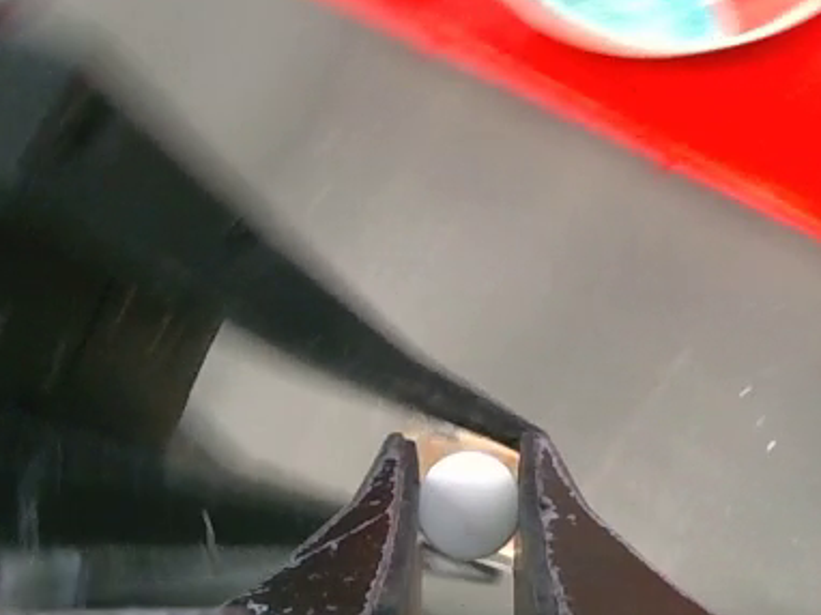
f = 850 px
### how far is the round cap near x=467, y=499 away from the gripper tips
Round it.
3 centimetres in a straight line.

